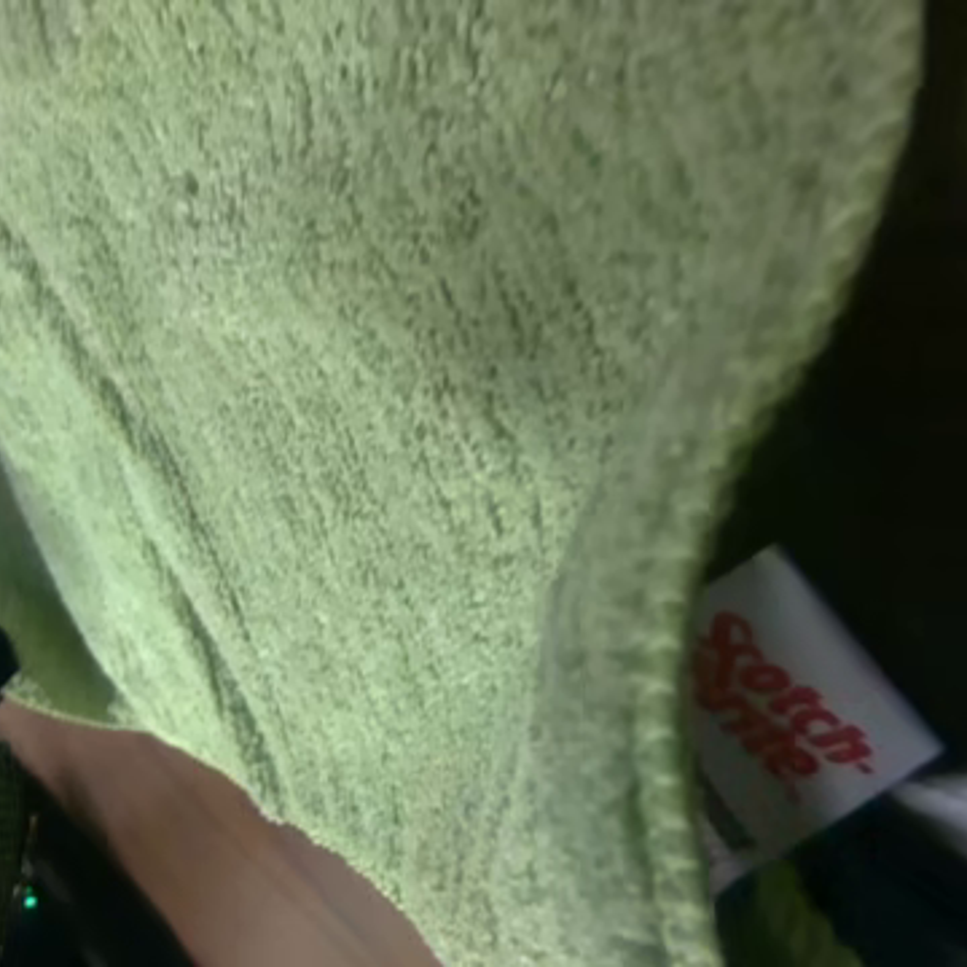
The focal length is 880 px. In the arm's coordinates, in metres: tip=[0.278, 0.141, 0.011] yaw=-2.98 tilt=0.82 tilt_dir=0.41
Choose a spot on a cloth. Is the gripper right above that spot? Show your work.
Cloth: pixel (369, 272)
Spot straight below the gripper: (521, 663)
Error right in the image ≈ -0.030 m
Error up in the image ≈ 0.043 m
Image right, in the arm's axes = (cos(yaw), sin(yaw)) = (cos(-2.98), sin(-2.98)) = (-0.987, -0.161)
Image up, in the arm's axes = (-sin(yaw), cos(yaw)) = (0.161, -0.987)
Move = error right × image right + error up × image up = -0.030 × (-0.987, -0.161) + 0.043 × (0.161, -0.987) = (0.037, -0.038) m
Goal = tip + move = (0.278, 0.141) + (0.037, -0.038) = (0.315, 0.103) m
Length of the move = √(0.037² + (-0.038)²) = 0.053 m
Lined up (within 0.02 m)? 0.053 ≥ 0.02, so no
